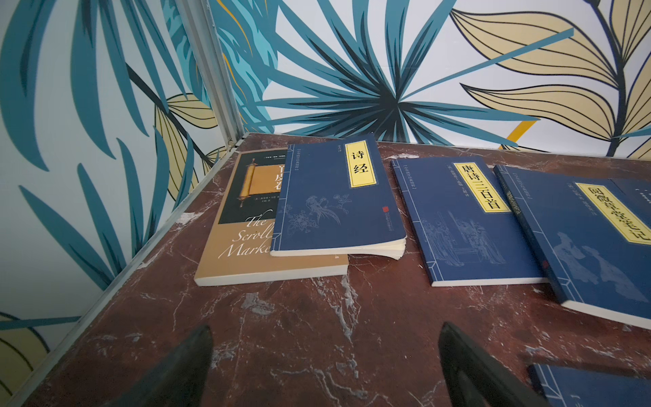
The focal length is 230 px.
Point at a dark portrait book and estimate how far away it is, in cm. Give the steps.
Position in the image: (337, 208)
Opposite edges: (280, 194), (394, 197)
Span in the image = √((394 - 280)² + (197 - 194)²) = 114 px
Physical span ≈ 13.1 cm
Distance = focal length × physical span / span in the image = 230 × 13.1 / 114 = 26.4 cm
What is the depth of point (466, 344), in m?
0.078
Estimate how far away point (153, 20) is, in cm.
30.0
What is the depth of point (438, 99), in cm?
37.2
